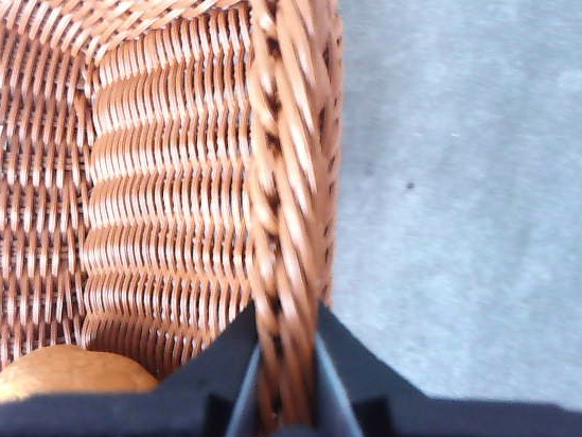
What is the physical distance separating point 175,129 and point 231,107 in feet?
0.100

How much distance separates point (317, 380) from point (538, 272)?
0.152 metres

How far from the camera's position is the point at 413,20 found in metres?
0.250

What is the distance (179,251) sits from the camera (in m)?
0.183

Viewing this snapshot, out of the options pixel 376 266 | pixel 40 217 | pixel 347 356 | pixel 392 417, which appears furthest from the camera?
pixel 376 266

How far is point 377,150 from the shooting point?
0.255 meters

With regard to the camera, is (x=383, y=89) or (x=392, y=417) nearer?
(x=392, y=417)

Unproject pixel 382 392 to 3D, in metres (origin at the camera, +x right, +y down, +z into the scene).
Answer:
(0.015, 0.029, 0.081)

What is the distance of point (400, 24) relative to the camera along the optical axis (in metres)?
0.254

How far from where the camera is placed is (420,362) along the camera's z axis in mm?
235

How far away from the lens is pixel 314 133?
0.097 metres

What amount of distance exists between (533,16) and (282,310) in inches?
7.95

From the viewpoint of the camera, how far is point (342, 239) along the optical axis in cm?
26.0

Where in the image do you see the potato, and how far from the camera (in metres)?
[66,374], 0.170 metres

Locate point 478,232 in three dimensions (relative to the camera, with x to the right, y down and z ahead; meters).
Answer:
(0.088, 0.007, 0.226)

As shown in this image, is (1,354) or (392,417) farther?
(1,354)

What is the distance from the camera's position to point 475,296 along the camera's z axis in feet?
0.735

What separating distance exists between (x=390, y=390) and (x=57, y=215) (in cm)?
19.8
